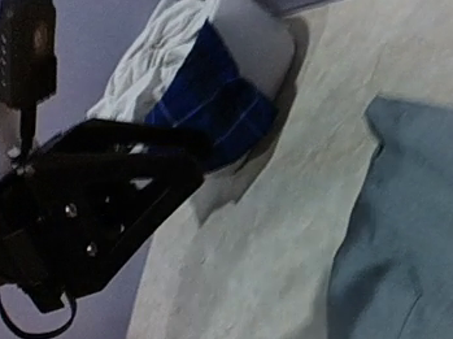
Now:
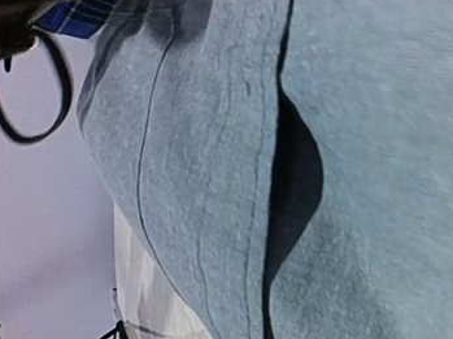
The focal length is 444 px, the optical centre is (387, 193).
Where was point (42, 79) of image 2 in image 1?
hidden
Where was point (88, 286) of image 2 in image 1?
out of view
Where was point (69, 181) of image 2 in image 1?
hidden
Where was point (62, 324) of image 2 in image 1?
out of view
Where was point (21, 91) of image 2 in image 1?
hidden
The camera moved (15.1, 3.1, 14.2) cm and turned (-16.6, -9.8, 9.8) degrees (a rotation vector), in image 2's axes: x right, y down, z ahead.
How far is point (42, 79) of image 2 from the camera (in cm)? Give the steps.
Same point in image 1: hidden, so can't triangulate
Depth ≈ 54.6 cm
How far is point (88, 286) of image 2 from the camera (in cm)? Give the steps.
Same point in image 1: out of view, so can't triangulate
Depth ≈ 66.9 cm
